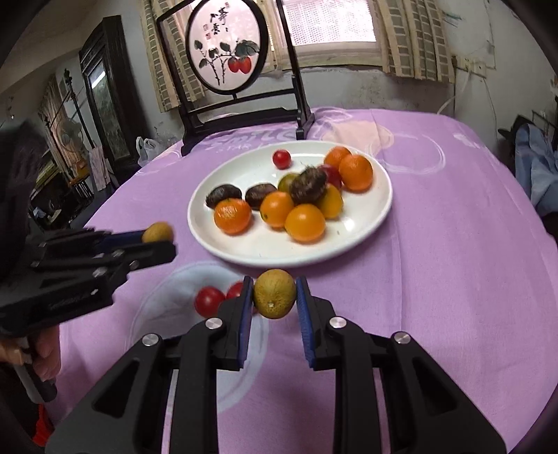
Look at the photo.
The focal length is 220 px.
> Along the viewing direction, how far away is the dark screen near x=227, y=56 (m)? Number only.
0.383
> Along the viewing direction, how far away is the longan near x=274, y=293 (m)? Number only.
0.108
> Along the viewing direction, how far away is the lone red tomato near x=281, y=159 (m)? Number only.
0.325
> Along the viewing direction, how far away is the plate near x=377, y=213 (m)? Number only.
0.197
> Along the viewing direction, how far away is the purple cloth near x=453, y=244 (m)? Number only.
0.165
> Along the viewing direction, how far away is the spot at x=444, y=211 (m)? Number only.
0.197
